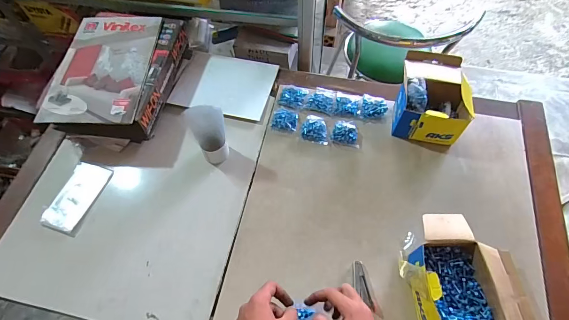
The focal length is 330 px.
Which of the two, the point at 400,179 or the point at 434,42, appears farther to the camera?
the point at 434,42

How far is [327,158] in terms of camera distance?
0.770 m

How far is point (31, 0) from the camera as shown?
1.112m

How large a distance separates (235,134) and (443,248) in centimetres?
50.3

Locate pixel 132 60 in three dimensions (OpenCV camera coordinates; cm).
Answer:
(-36.0, -23.5, 78.9)

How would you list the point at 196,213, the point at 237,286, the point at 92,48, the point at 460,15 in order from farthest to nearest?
the point at 460,15 → the point at 92,48 → the point at 196,213 → the point at 237,286

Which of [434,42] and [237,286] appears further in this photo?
[434,42]

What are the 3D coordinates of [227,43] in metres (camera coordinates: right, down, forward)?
(-0.195, -0.401, 1.148)

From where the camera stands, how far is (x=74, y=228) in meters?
0.697

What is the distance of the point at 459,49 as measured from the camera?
2.239 meters

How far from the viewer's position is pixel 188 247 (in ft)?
2.252

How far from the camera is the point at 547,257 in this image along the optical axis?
662 mm

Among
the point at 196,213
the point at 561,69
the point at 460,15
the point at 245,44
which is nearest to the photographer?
the point at 196,213

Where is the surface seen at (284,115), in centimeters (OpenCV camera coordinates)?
(-0.1, -10.9, 80.8)

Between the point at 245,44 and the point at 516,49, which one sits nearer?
the point at 245,44

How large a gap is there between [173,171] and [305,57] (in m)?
0.482

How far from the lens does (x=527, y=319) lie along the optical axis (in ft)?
1.843

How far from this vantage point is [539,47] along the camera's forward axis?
219.5 cm

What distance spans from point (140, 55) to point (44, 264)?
0.493 meters

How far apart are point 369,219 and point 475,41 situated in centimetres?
211.6

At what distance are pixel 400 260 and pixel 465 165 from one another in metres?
0.281

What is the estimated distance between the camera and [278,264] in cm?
65.8

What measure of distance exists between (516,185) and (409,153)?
23.5cm
